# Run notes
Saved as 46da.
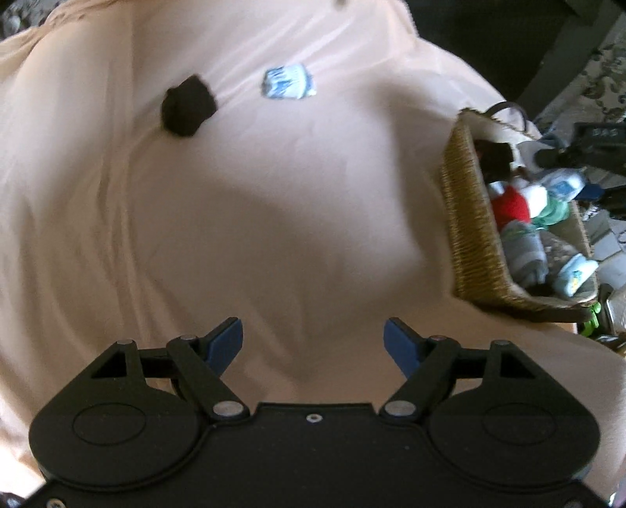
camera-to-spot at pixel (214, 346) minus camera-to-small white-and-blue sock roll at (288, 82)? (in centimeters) -24.9 centimeters
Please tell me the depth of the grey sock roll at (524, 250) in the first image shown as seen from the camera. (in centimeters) 22.8 centimeters
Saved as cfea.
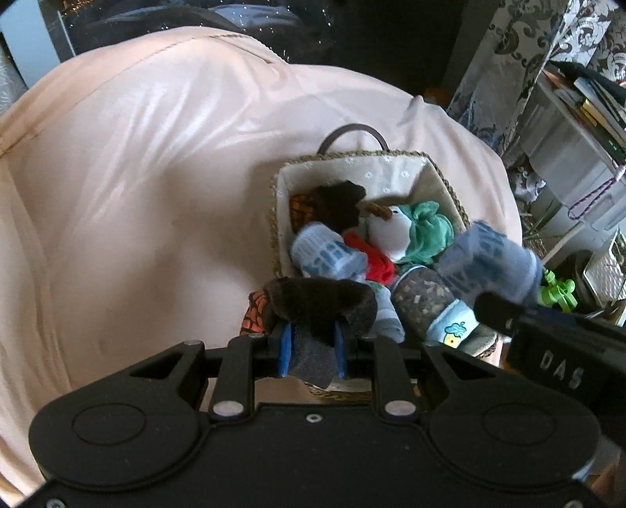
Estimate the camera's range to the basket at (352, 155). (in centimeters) 29.0 centimeters
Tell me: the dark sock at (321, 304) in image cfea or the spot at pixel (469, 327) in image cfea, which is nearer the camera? the dark sock at (321, 304) in image cfea
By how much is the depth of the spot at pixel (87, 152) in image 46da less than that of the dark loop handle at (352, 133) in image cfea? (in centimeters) 17.3 centimeters
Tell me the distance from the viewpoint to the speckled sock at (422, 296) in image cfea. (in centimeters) 23.5 centimeters
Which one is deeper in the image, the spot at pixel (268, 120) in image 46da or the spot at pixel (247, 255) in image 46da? the spot at pixel (268, 120) in image 46da
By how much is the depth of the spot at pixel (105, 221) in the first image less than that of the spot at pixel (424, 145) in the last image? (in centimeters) 18.5 centimeters
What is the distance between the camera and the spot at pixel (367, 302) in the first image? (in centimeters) 25.8 centimeters
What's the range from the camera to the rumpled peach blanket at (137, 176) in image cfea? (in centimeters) 37.8 centimeters
